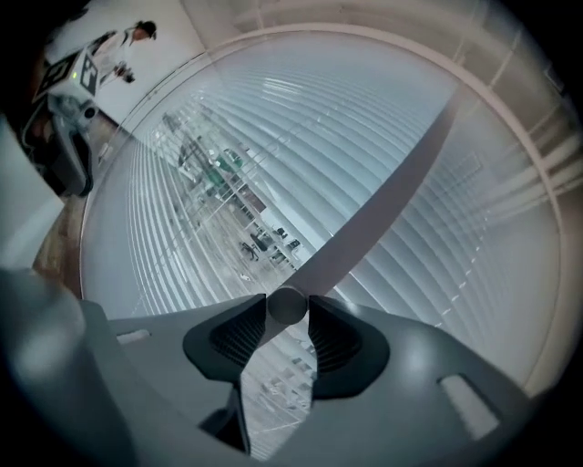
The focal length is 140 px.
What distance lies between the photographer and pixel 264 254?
0.632 ft

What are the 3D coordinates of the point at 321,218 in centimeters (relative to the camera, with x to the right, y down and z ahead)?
(4.0, -1.6, 17.8)

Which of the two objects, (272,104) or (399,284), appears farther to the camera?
(272,104)

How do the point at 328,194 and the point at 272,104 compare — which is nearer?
the point at 328,194

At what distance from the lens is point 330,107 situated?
9.05 inches

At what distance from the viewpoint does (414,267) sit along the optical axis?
14.1 cm

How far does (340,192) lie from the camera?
182mm

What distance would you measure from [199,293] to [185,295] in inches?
1.32

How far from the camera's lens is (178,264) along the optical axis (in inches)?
8.10

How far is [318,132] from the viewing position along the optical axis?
0.216m

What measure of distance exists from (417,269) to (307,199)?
179 mm

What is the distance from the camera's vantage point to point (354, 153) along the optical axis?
194 millimetres

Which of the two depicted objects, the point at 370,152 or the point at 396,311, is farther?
the point at 370,152

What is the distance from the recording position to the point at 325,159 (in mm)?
200

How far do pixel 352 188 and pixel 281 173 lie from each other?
0.358ft

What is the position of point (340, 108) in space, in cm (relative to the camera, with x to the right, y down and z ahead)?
(10.4, -25.8, 22.6)

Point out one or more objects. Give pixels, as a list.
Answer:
- close round knob (288, 306)

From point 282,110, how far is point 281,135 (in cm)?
8.5
